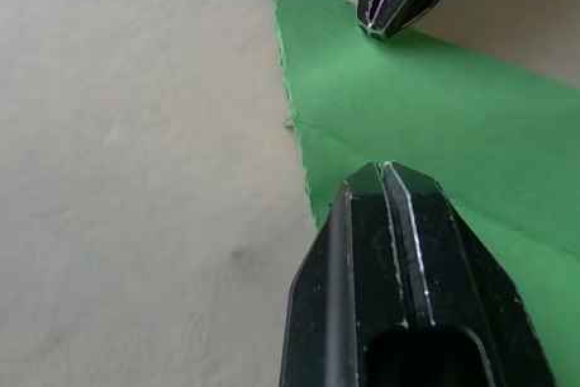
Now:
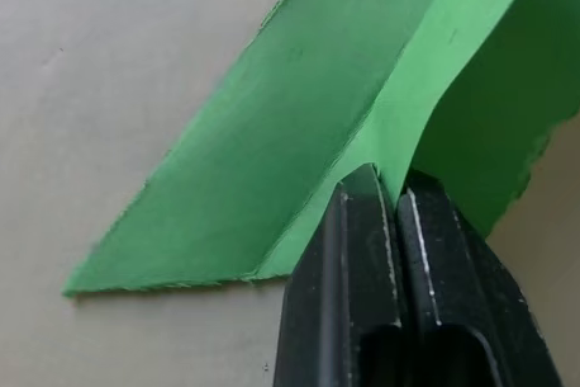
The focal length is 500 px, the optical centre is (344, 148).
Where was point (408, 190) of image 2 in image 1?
on the gripper
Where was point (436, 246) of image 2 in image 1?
on the gripper
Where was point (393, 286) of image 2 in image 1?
on the gripper
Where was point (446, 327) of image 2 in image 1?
on the gripper
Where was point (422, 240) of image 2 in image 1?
on the gripper
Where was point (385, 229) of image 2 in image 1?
on the gripper
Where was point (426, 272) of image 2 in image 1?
on the gripper
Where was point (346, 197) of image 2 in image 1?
on the gripper
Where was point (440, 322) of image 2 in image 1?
on the gripper
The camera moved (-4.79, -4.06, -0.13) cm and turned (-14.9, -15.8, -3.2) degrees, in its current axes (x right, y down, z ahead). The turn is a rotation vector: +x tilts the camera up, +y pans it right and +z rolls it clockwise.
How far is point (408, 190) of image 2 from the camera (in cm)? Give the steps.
Match in image 1: it moves with the camera, so can't triangulate
Depth by eye ≈ 7.5 cm
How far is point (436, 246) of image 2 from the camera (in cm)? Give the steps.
Match in image 1: it moves with the camera, so can't triangulate
Depth by eye ≈ 6.6 cm
